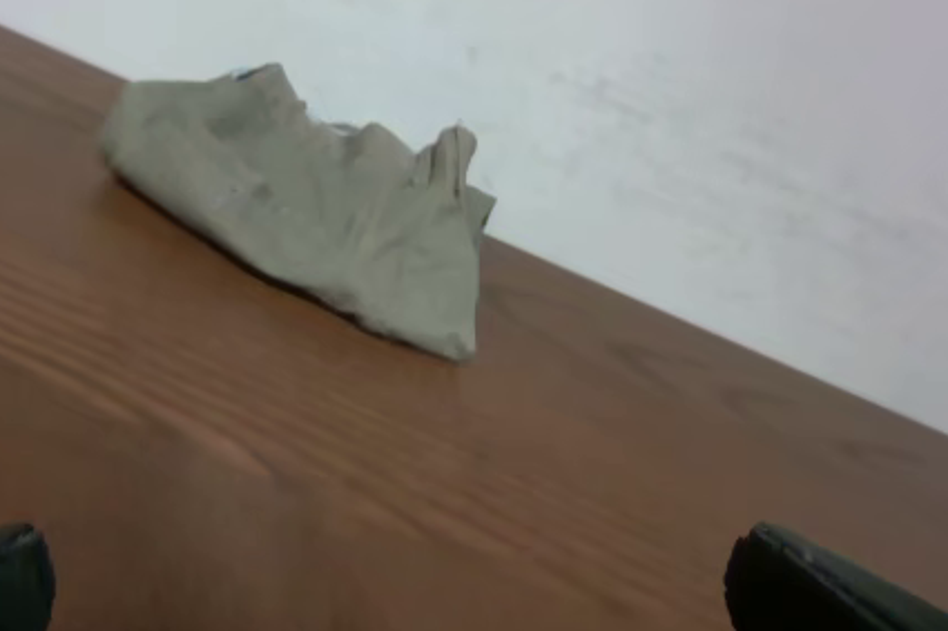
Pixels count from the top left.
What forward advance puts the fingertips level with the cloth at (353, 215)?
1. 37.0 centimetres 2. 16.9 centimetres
1.
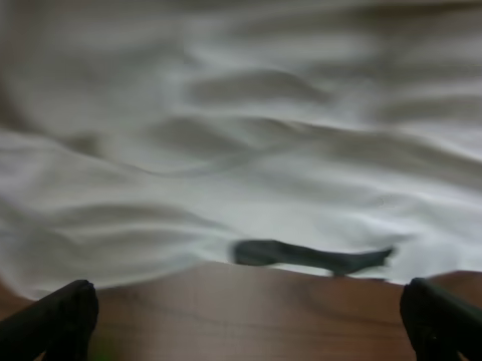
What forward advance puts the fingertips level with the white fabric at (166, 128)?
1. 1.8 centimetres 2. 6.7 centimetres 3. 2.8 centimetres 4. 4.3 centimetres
2.
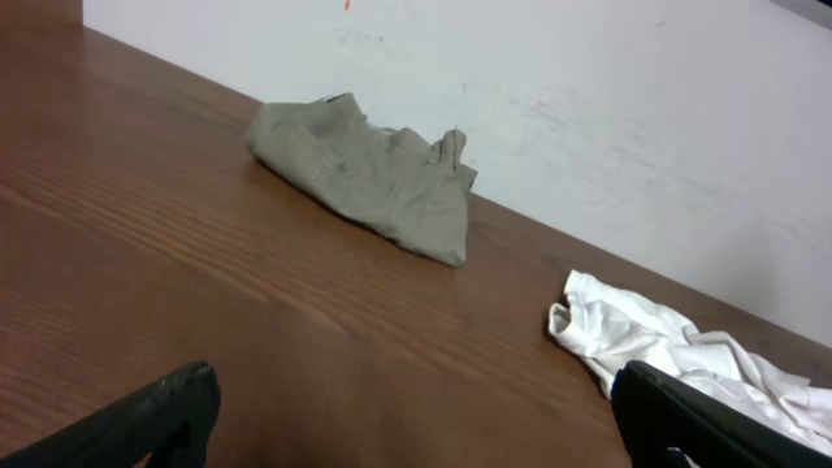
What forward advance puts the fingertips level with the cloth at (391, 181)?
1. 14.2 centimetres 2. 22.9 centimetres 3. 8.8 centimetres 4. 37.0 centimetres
4.
